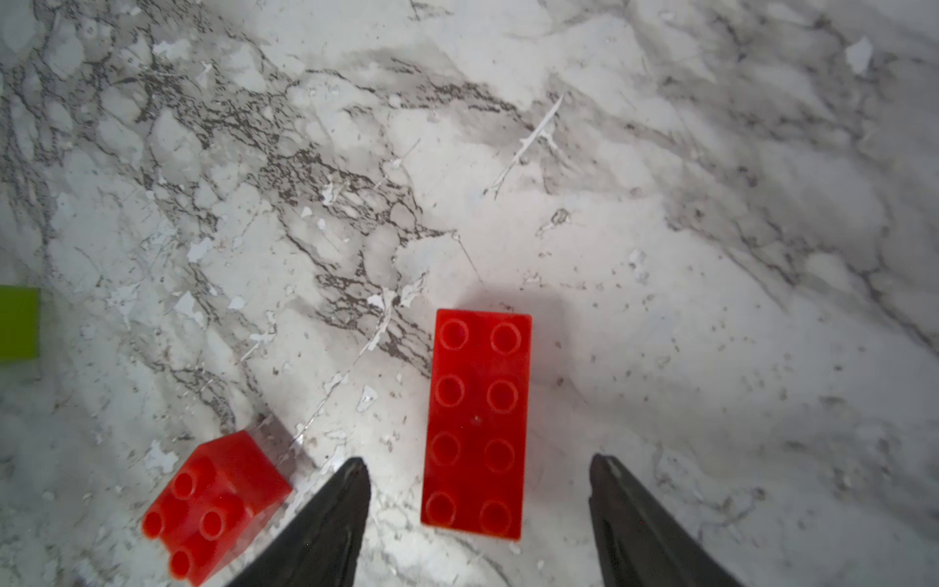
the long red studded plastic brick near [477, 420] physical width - 31 mm.
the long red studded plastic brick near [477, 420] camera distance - 103 mm.
